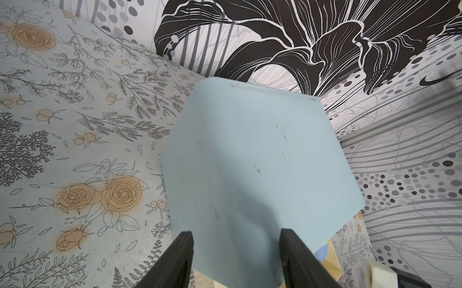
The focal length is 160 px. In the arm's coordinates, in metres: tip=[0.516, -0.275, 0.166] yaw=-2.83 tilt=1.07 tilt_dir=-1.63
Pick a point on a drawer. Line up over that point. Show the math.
Drawer: at (250, 161)
Going straight down, the gripper lands at: (234, 236)
Error right in the picture ≈ 0.004 m
Error up in the picture ≈ 0.041 m
Picture right, in the arm's axes = (cos(yaw), sin(yaw)) = (cos(-2.83), sin(-2.83)) = (-0.952, -0.307)
Picture up, in the arm's axes = (-sin(yaw), cos(yaw)) = (0.307, -0.952)
Move = error right × picture right + error up × picture up = 0.004 × (-0.952, -0.307) + 0.041 × (0.307, -0.952) = (0.009, -0.040) m
New position = tip + move = (0.516, -0.275) + (0.009, -0.040) = (0.525, -0.315) m
Length of the move = √(0.009² + (-0.040)²) = 0.041 m
Already lined up (within 0.02 m)? 0.041 ≥ 0.02, so no
